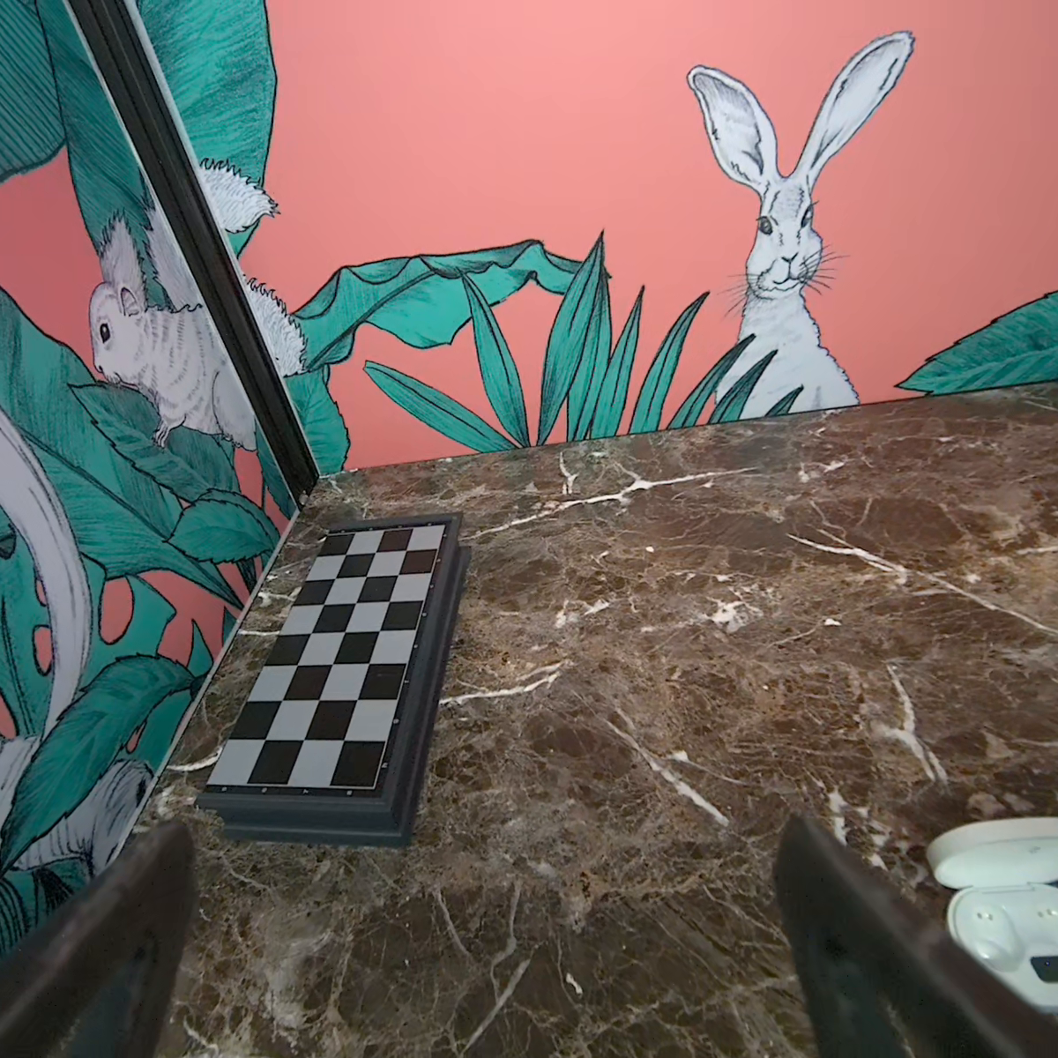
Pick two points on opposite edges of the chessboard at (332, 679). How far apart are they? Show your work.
Real span ~ 24.3 cm
Edges: (300, 841), (365, 522)
Span in the image = sqrt((365 - 300)**2 + (841 - 522)**2) = 326 px
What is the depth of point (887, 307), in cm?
56.2
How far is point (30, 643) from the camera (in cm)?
38.4
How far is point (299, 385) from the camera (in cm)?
67.3
